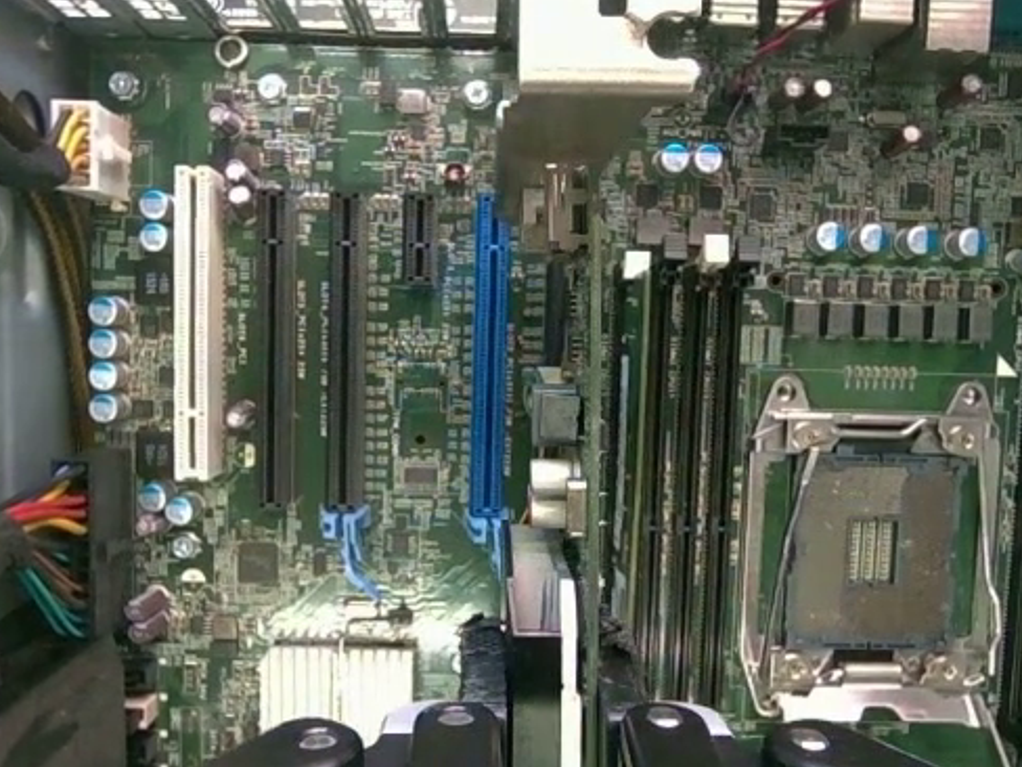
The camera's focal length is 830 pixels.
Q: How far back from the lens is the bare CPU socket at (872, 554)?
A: about 0.245 m
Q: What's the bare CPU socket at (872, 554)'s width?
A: about 0.049 m
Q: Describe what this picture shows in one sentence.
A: The inside of a computer is seen from above, with a green circuit board holding expansion slots, memory slots, capacitors and a processor socket, and dark gripper fingers at the bottom edge.
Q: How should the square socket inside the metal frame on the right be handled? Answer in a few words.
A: Avoid touching its contacts.
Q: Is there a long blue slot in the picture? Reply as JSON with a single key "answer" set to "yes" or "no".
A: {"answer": "yes"}
